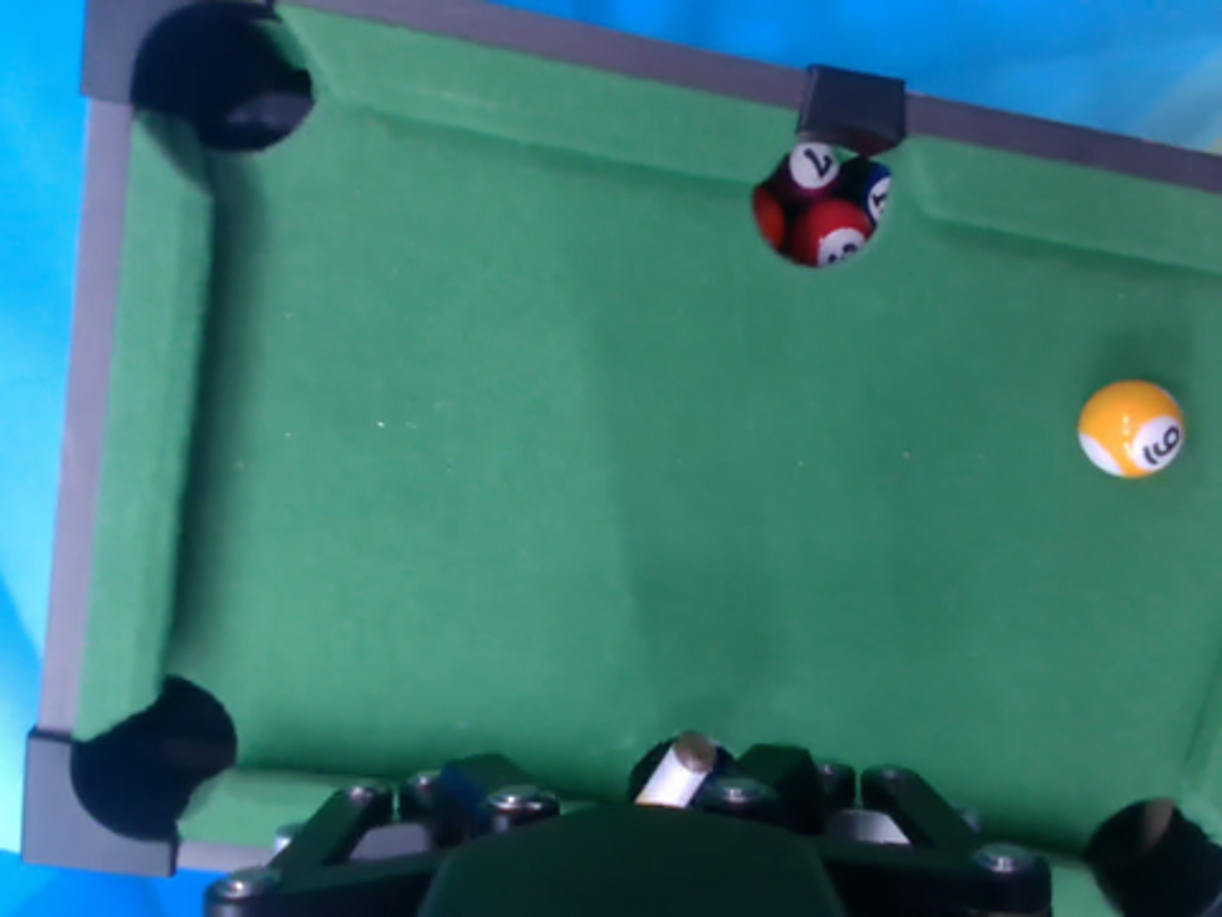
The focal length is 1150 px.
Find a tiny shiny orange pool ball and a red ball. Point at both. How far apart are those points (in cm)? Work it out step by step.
Tiny shiny orange pool ball: pixel (1131, 424), depth ≈ 29.5 cm
Red ball: pixel (831, 233), depth ≈ 32.2 cm
Gap in the image plane ≈ 9.0 cm
Depth gap = 32.2 − 29.5 = 2.7 cm
Straight-line distance = √(gap in the image plane² + depth gap²) = √(9.0² + 2.7²) = 9.4 cm
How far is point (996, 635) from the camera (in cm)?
33.2
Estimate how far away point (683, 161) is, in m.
0.274
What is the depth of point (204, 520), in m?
0.299
